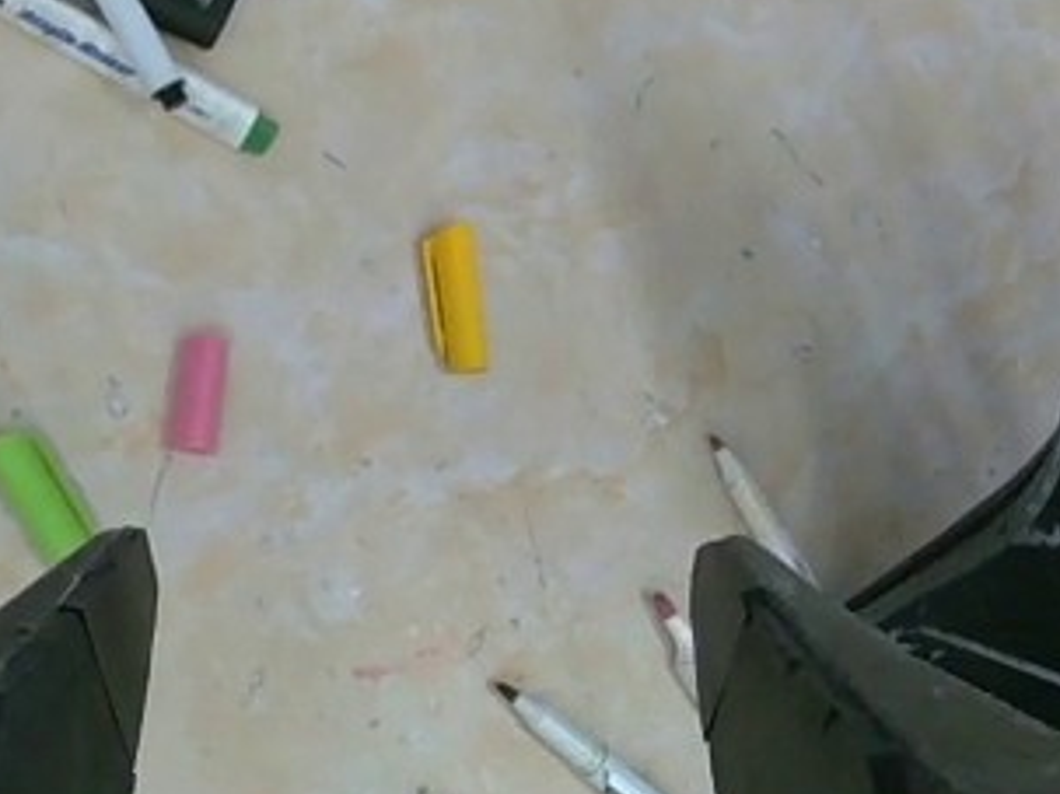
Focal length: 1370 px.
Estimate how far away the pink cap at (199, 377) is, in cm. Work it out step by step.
Actual size ~ 3.1 cm
Opposite edges: (191, 453), (204, 335)
Size in the image = sqrt((204 - 191)**2 + (453 - 335)**2) = 119 px
Distance = focal length * actual size / size in the image = 1370 * 3.1 / 119 = 35.7 cm
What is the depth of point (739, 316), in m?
0.418
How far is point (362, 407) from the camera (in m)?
0.374
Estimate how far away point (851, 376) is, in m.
0.428
